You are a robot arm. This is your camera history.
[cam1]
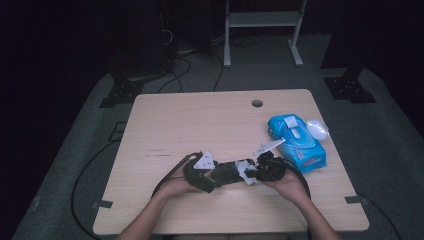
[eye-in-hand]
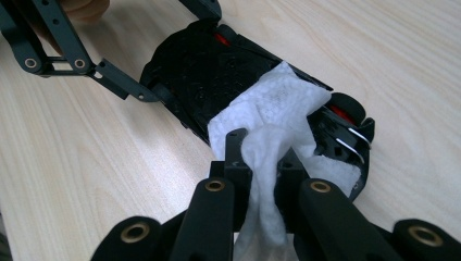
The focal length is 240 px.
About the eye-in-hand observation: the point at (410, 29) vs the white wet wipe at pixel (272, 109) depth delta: 3 inches.
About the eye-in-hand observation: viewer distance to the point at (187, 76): 6 inches.
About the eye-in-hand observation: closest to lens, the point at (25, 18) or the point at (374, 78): The point at (25, 18).
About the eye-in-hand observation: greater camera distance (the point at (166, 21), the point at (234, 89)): The point at (166, 21).
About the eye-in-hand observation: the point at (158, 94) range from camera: 6 inches.
